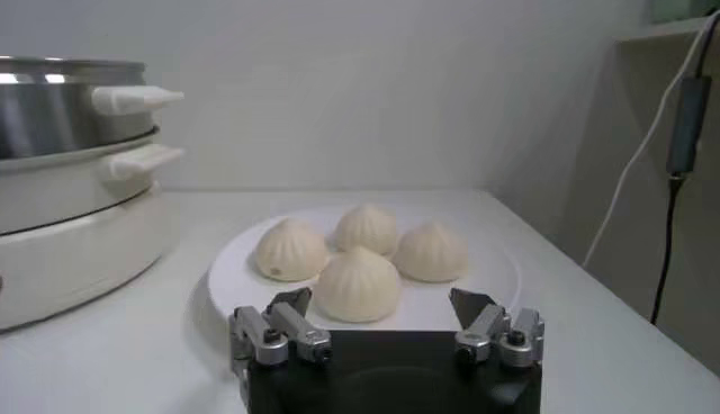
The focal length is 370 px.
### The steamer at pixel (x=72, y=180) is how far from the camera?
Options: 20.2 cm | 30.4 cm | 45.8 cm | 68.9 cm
30.4 cm

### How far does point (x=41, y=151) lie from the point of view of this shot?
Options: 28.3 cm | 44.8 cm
28.3 cm

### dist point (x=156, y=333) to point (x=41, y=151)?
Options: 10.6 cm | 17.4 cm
17.4 cm

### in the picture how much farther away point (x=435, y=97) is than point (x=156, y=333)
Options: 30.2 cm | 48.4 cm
30.2 cm

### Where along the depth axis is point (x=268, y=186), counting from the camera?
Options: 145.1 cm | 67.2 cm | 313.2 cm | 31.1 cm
67.2 cm

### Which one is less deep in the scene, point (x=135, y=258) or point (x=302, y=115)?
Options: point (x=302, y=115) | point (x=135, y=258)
point (x=135, y=258)

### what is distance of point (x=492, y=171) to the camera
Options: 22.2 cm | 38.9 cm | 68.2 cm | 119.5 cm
68.2 cm

